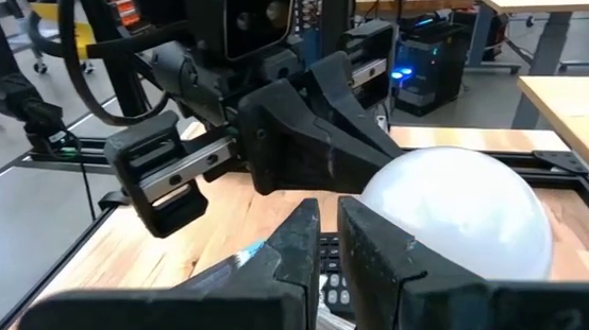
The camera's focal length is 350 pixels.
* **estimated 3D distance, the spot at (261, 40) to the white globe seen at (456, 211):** 13.0cm.
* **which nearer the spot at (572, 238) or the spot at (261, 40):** The spot at (261, 40).
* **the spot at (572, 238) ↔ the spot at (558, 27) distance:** 158.0cm.
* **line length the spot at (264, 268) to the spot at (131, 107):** 59.8cm.
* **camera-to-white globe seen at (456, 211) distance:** 9.4cm.
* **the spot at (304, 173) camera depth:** 17.4cm.
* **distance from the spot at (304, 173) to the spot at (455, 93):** 251.0cm.
